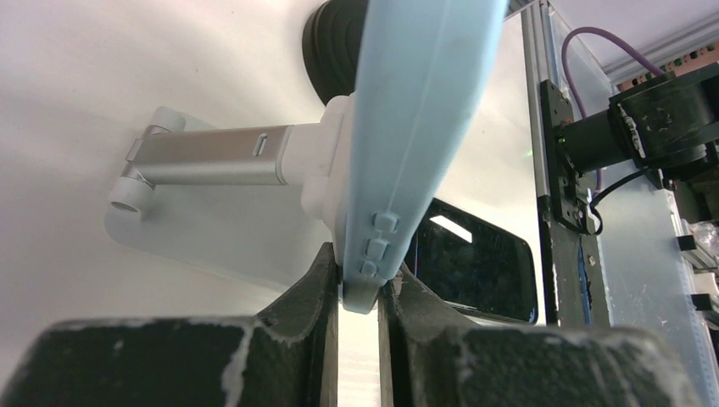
Of the spot at pixel (476, 179) and the spot at pixel (35, 125), which sits deeper in the scene?
spot at pixel (476, 179)
The spot at pixel (122, 106) or the spot at pixel (520, 149): which one is nearer the camera?
spot at pixel (122, 106)
Camera-to-spot at pixel (264, 137) range? Report lengths in centimeters. A rough figure will do.
12
dist the spot at pixel (35, 125) to the spot at pixel (122, 106)? Report lengths in centimeters. A rough figure will do.
3
Under 10 centimeters from the camera, the spot at pixel (243, 44)? Yes or no?
no
How much distance lies between the spot at pixel (264, 137) and the spot at pixel (243, 44), point to point? Report lengths in centimeters. A rough figure will do.
11
So how far away from us is the spot at pixel (111, 203) in this picture? Report lengths in centimeters. A rough figure will do.
14
What distance is there between the spot at pixel (111, 203) and the spot at pixel (476, 179)? Report lengths in centimeters. A rough figure will do.
27
